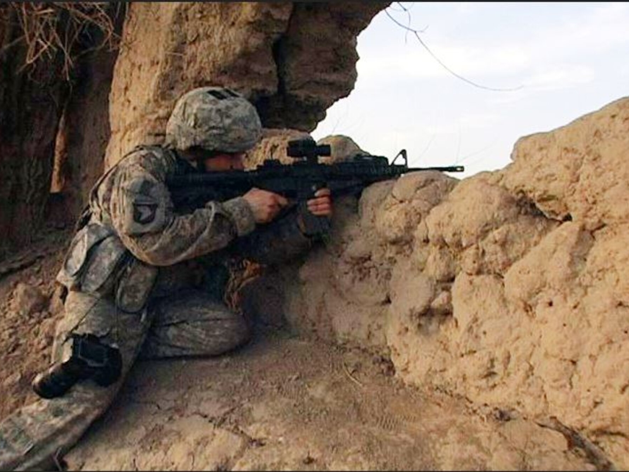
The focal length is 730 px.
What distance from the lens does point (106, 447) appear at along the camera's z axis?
11.5ft

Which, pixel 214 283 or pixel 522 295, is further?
pixel 214 283

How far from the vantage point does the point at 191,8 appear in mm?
4893

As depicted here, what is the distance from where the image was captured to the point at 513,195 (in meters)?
3.32

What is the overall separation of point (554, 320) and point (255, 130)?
75.8 inches

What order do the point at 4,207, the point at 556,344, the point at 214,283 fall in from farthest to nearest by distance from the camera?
the point at 4,207 → the point at 214,283 → the point at 556,344

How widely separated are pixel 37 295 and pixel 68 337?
4.64 ft

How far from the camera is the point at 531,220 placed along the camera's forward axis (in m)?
3.30

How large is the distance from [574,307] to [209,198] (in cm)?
201

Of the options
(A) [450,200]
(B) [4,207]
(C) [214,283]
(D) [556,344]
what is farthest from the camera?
(B) [4,207]

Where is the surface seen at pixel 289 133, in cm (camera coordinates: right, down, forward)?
(-17, -69, 494)

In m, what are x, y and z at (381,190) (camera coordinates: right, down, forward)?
(0.36, -0.25, 3.97)

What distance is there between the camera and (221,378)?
154 inches

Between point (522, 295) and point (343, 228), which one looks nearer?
point (522, 295)

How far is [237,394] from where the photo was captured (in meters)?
3.74

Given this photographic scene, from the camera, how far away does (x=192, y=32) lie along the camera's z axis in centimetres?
492

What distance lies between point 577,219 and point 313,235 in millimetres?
1454

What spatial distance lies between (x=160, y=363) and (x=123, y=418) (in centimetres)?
48

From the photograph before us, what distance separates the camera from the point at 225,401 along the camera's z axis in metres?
3.69

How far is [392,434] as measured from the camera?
3.26 m

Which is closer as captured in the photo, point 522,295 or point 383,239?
point 522,295

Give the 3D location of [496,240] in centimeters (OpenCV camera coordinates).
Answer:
(82, 2, 332)

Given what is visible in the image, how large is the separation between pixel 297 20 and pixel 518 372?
10.2 ft
